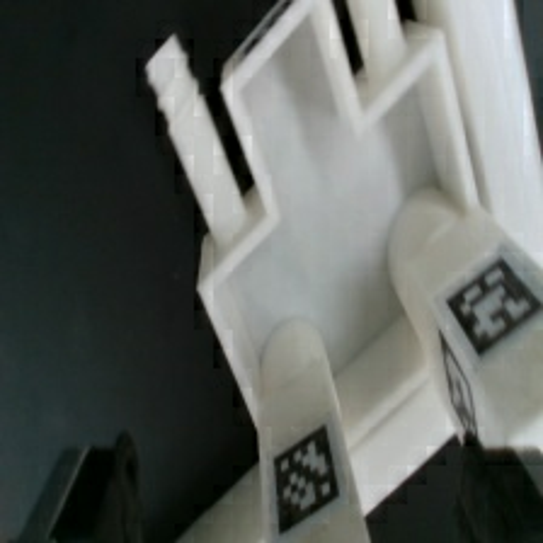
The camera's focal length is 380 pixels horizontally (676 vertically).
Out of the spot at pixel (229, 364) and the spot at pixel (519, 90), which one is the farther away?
The spot at pixel (229, 364).

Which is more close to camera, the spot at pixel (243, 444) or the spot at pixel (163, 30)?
The spot at pixel (163, 30).

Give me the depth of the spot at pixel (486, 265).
13.1 cm.

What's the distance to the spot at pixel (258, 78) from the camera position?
15.5 cm.

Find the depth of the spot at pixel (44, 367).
17.6 cm.

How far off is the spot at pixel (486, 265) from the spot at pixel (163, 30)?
12.8 cm.

